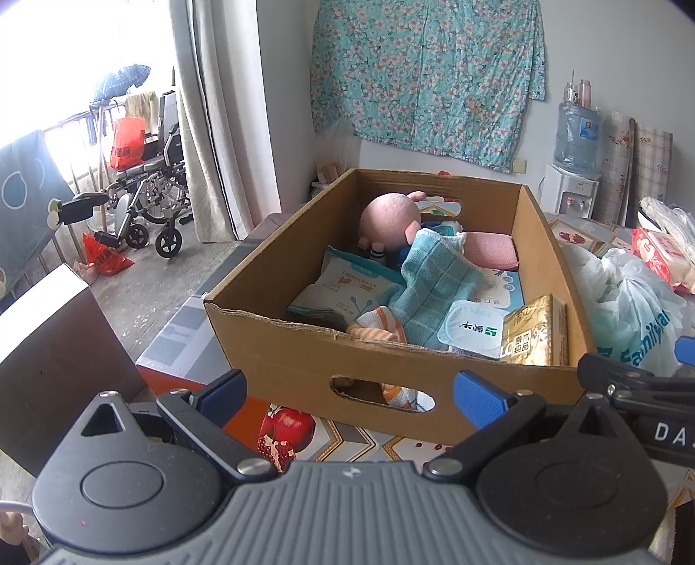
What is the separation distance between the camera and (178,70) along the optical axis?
113.3 cm

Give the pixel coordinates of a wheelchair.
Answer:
(147, 204)

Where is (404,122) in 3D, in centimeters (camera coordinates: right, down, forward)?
(33.1, -108.0, 178.2)

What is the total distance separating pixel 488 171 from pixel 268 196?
1356 millimetres

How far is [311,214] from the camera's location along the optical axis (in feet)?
1.217

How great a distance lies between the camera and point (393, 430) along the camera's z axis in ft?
0.841

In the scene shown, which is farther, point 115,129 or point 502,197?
point 115,129

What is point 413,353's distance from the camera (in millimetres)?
194

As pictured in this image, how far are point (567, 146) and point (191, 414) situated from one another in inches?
80.82

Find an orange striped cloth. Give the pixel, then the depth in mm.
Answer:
(378,327), 299 mm

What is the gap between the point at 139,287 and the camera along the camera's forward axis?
1395mm

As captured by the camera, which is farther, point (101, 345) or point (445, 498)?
point (101, 345)

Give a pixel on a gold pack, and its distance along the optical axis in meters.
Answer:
[536,337], 0.209 meters

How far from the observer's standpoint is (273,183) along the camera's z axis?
62.56 inches

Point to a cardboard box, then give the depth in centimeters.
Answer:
(304, 360), 23.2 centimeters

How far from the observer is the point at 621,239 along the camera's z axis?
1.759 ft

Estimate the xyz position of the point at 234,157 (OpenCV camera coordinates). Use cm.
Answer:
(-58.9, -71.2, 146.9)

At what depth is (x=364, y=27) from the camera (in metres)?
1.467

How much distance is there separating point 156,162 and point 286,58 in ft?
3.101

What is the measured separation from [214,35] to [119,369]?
5.162 ft

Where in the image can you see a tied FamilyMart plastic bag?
(630,313)

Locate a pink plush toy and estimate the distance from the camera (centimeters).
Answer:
[389,219], 43.3 centimeters

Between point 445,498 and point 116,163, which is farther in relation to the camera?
point 116,163
